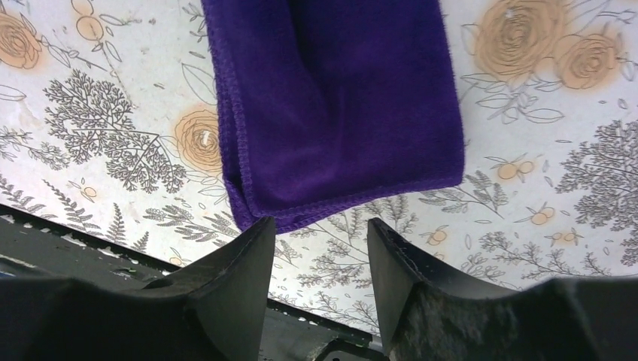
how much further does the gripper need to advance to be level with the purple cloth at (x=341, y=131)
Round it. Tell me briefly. The approach depth from the fingertips to the purple cloth at (x=341, y=131) is about 5cm.
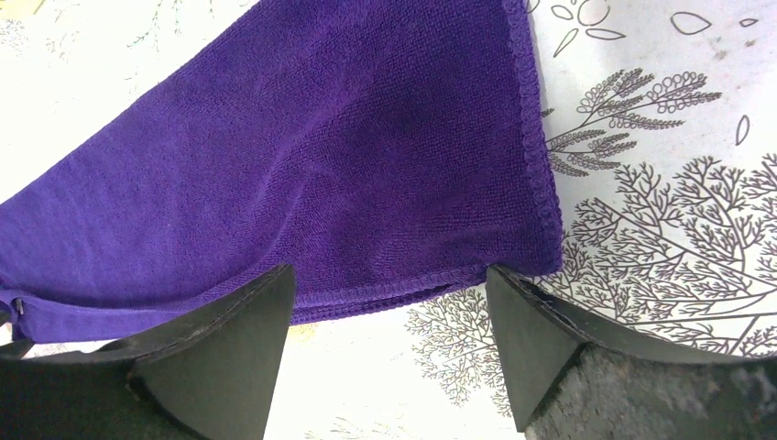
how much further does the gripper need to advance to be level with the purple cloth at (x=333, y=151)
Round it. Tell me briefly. The approach depth from the fingertips to the purple cloth at (x=333, y=151) is about 5cm.
